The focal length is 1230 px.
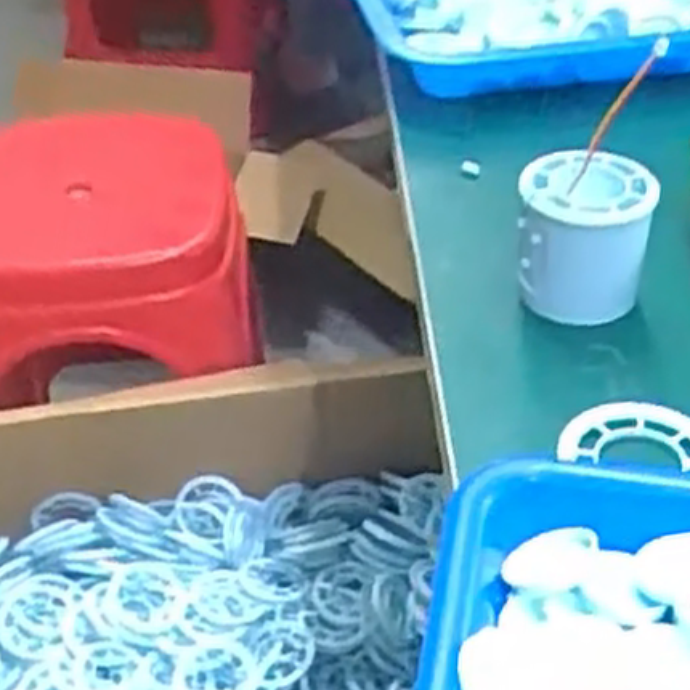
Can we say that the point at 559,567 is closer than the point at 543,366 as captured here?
Yes

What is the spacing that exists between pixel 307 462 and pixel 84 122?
402mm

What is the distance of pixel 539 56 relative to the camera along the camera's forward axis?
0.663 m

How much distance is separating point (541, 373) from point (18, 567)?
1.818 ft

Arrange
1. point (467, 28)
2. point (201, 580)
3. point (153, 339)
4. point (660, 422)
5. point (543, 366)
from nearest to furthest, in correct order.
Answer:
point (660, 422) → point (543, 366) → point (467, 28) → point (201, 580) → point (153, 339)

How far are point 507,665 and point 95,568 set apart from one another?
662 millimetres

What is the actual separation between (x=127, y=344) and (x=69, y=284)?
0.284 ft

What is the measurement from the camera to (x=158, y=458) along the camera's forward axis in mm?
1000

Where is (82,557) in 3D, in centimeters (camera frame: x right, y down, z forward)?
(-20.2, 16.4, 96.0)

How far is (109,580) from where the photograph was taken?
95.1cm

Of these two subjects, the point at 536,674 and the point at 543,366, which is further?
the point at 543,366

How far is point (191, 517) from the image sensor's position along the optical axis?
1002 millimetres

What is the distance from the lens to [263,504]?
1.013 metres

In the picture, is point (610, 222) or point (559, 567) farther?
point (610, 222)

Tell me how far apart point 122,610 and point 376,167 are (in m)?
1.081

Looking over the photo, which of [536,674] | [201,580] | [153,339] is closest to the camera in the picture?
[536,674]

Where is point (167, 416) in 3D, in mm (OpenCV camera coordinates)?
(-141, 57, 991)

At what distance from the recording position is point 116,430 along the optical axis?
3.242ft

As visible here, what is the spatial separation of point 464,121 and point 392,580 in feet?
1.330

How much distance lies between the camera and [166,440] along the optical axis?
3.271 ft

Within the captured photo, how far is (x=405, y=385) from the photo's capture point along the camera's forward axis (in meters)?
0.977

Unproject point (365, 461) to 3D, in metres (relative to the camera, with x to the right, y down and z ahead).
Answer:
(0.017, 0.097, 1.018)

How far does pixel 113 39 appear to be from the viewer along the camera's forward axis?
2.529 metres
